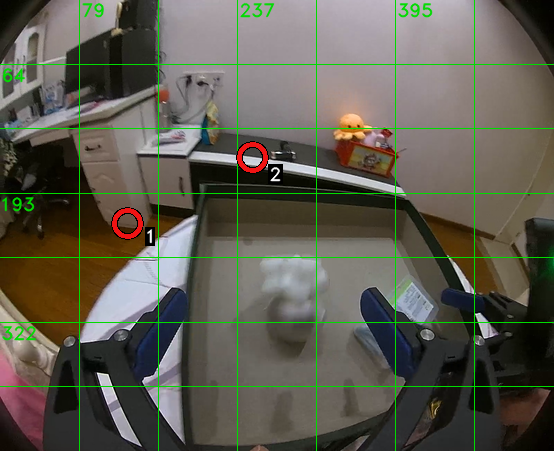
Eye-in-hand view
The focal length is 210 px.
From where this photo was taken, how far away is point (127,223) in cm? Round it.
107 cm

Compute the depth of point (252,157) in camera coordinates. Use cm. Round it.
102 cm

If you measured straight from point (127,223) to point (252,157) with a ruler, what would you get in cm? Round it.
83 cm

